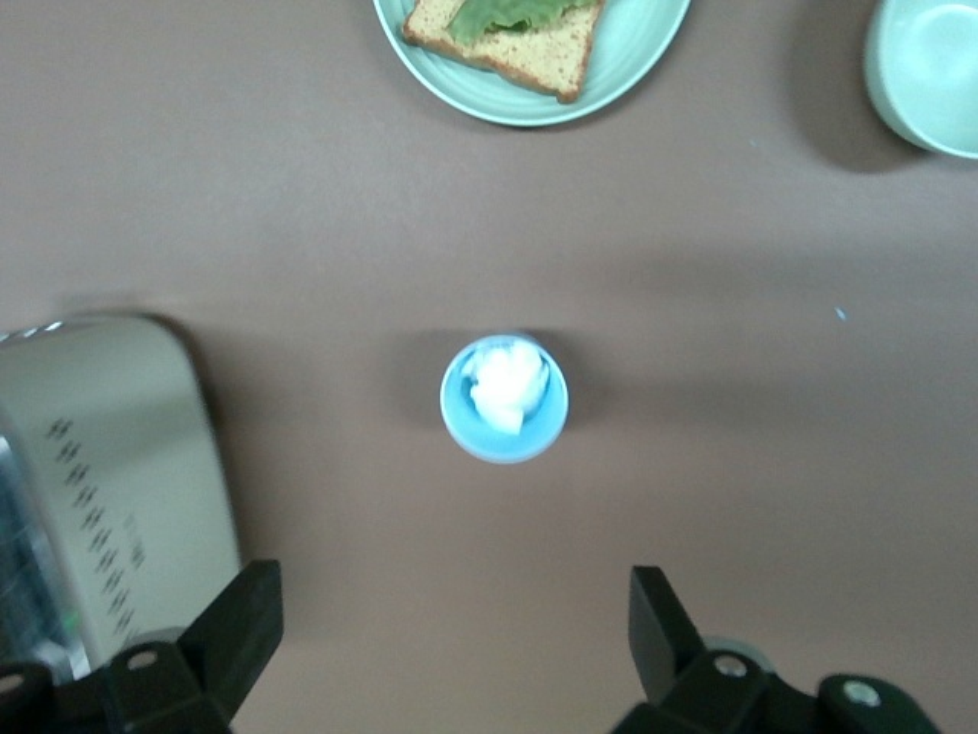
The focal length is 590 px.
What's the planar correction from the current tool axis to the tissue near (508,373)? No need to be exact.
Right by 0.02 metres and up by 0.04 metres
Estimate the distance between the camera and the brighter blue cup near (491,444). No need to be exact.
0.39 metres
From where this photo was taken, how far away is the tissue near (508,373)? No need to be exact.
0.40 metres
